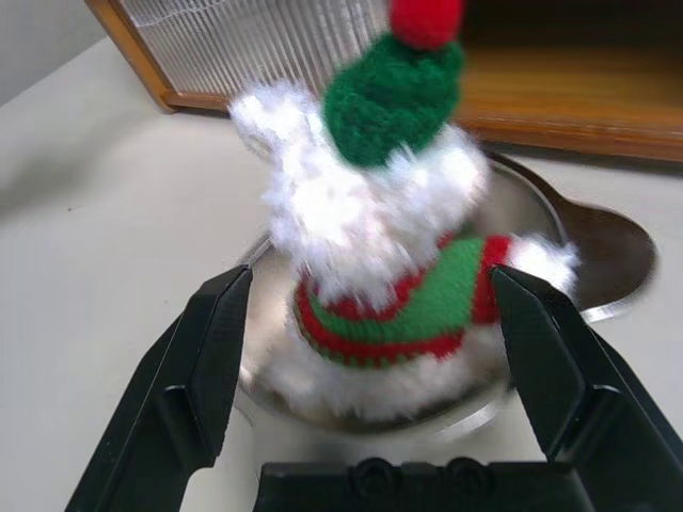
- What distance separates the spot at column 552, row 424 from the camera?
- From the lens, the spot at column 552, row 424 is about 3.0 in away.
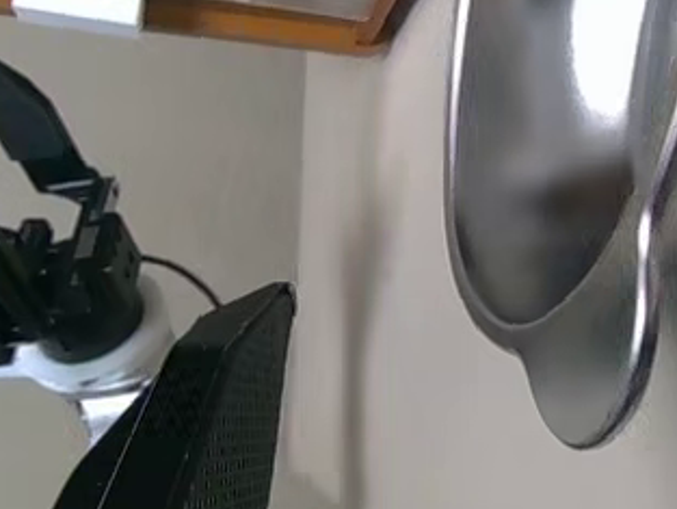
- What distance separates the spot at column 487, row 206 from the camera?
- From the lens, the spot at column 487, row 206 is about 8.3 in away.
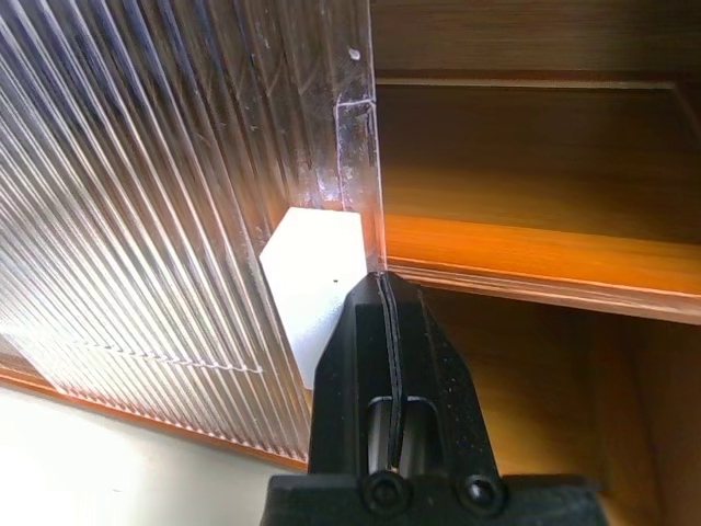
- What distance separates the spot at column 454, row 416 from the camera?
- From the lens, the spot at column 454, row 416 is about 2.7 in away.
